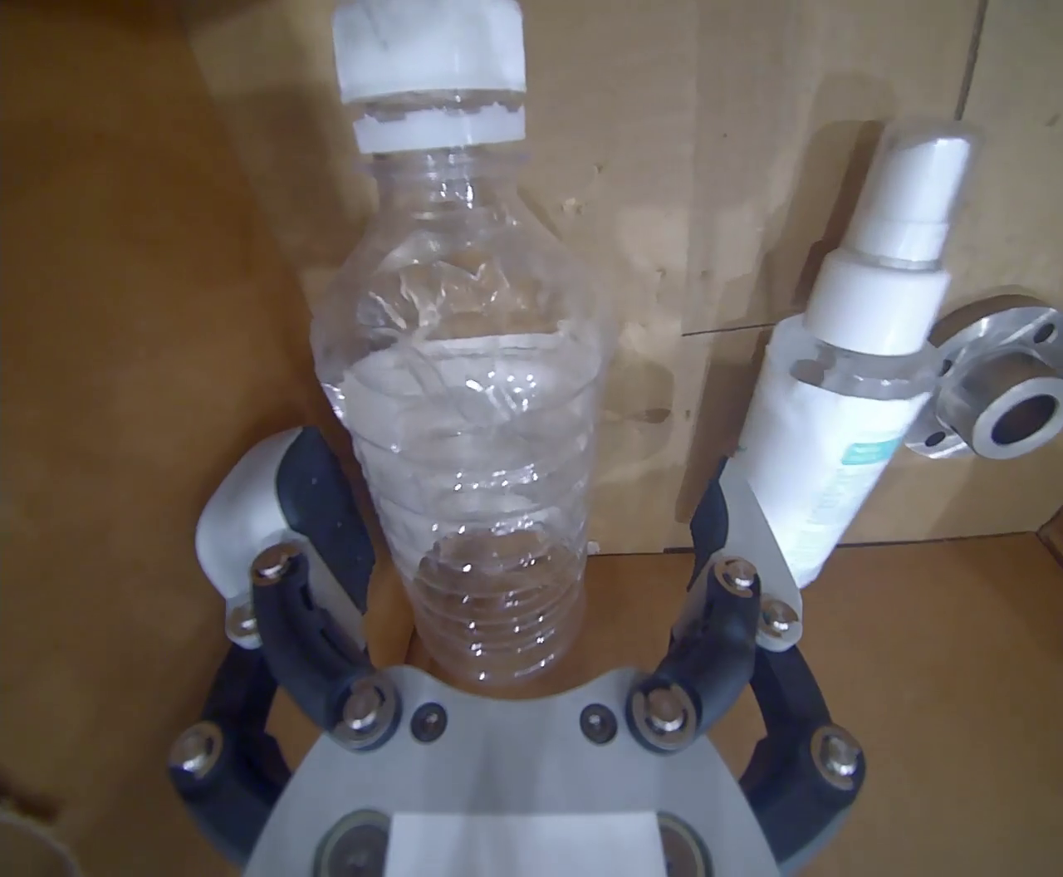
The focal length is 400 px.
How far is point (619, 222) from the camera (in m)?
0.106
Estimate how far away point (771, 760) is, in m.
0.063
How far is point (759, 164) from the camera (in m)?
0.093
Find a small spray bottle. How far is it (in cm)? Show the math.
Location: (850, 369)
Edges: (805, 313), (933, 384)
Apparent size = √((933 − 805)² + (384 − 313)²) = 146 px
True size ≈ 3.4 cm
Depth = focal length × true size / apparent size = 400 × 3.4 / 146 = 9.3 cm
